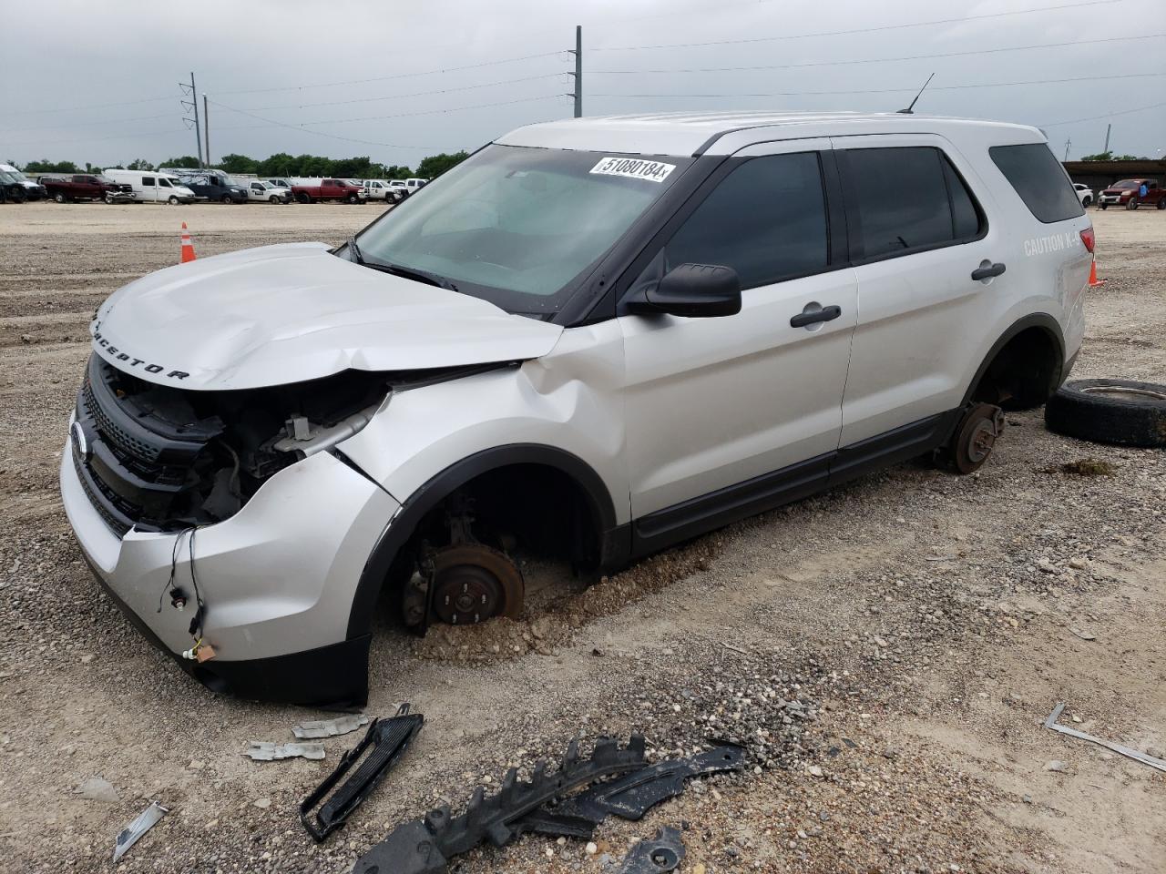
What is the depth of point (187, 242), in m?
8.125
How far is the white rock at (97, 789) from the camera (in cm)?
268.0
